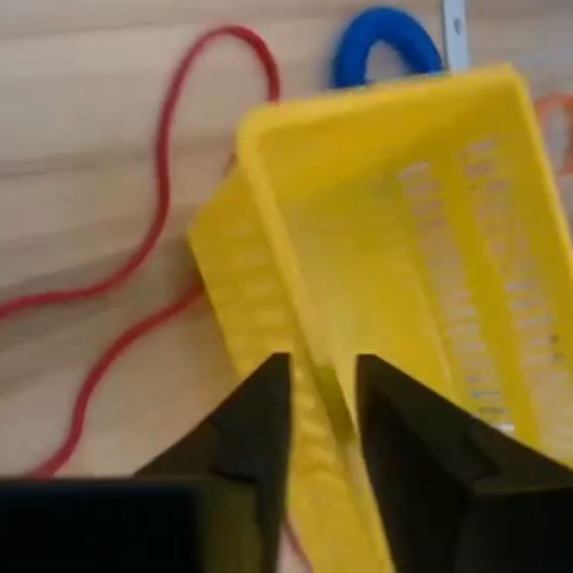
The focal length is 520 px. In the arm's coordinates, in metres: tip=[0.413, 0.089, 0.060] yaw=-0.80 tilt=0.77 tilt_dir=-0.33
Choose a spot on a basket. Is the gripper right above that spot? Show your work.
Basket: at (382, 245)
Going straight down, the gripper lands at: (179, 350)
Gap right in the image ≈ 0.072 m
Gap up in the image ≈ 0.034 m
Image right, in the arm's axes = (cos(yaw), sin(yaw)) = (cos(-0.80), sin(-0.80)) = (0.697, -0.717)
Image up, in the arm's axes = (-sin(yaw), cos(yaw)) = (0.717, 0.697)
Move = gap right · image right + gap up · image up = 0.072 · (0.697, -0.717) + 0.034 · (0.717, 0.697) = (0.075, -0.028) m
Target = tip + move = (0.413, 0.089) + (0.075, -0.028) = (0.488, 0.061) m
Length of the move = √(0.075² + (-0.028)²) = 0.080 m
Lined up (within 0.02 m)? 0.080 ≥ 0.02, so no
